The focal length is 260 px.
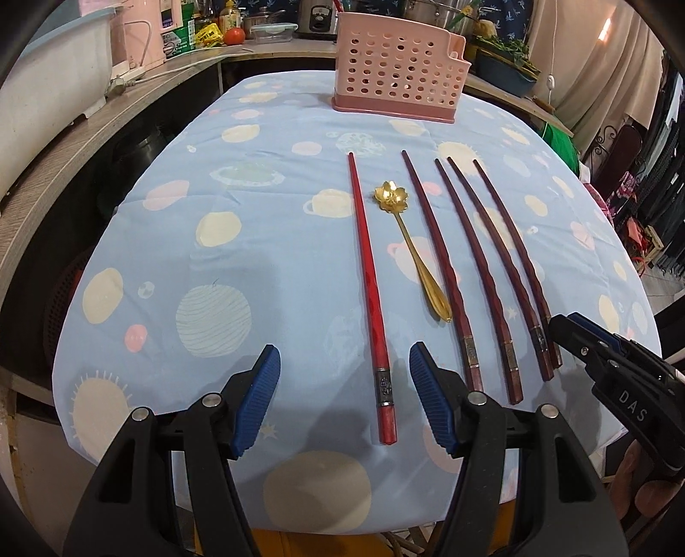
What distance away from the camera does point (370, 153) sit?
242mm

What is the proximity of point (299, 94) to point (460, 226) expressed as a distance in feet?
1.077

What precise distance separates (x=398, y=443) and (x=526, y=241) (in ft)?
0.665

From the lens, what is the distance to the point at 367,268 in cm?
16.4

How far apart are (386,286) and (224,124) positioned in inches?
11.38

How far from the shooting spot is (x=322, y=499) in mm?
93

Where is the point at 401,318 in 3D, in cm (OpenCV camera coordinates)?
(3.4, 2.4, 15.0)

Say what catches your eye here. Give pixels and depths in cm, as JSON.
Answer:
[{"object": "gold spoon", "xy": [411, 244], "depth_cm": 18.1}]

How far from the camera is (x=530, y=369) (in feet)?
0.440

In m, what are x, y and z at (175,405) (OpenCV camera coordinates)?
(-0.090, 0.068, 0.108)

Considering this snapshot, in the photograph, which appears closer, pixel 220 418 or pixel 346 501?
pixel 220 418

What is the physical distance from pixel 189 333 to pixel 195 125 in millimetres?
298

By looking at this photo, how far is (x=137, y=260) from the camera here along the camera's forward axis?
0.153 m

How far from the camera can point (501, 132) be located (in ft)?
1.136

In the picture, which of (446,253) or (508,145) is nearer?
(446,253)

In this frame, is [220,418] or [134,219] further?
[134,219]

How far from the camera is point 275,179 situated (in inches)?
8.19

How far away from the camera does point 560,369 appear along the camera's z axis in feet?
0.437
